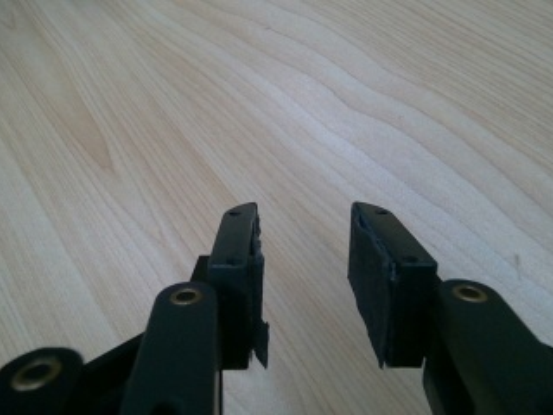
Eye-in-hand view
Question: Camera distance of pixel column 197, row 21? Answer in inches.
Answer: 8.5 inches.

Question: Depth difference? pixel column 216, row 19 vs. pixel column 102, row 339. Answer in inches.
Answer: 2.3 inches.

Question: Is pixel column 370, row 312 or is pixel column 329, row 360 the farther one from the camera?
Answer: Pixel column 329, row 360.

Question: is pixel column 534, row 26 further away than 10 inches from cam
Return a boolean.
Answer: False

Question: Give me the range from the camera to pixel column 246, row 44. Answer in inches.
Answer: 8.0 inches.

